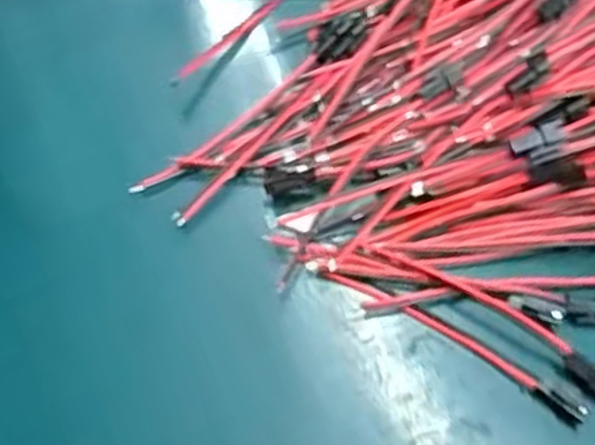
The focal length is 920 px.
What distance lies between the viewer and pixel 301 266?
1.029 ft

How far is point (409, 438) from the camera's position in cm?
29.0

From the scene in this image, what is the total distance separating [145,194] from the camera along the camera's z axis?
33.1 cm

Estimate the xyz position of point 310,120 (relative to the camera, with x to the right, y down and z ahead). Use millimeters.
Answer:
(5, -36, 338)

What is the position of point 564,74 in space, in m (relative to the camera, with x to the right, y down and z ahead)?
(0.092, -0.050, 0.327)

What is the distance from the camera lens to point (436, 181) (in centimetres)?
32.1

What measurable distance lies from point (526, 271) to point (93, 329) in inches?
5.86

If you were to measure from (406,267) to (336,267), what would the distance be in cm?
2.4

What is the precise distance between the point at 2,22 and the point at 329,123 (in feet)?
0.439

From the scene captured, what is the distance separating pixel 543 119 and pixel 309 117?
8.1 cm

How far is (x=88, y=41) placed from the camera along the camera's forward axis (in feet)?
1.187

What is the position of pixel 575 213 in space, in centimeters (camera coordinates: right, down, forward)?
(9.5, -0.2, 31.9)

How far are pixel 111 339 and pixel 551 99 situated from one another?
171 millimetres

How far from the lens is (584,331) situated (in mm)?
306

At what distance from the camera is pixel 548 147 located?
317 millimetres

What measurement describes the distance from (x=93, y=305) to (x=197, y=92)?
3.60 inches

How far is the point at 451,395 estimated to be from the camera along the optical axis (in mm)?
297

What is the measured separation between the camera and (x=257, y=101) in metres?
0.345
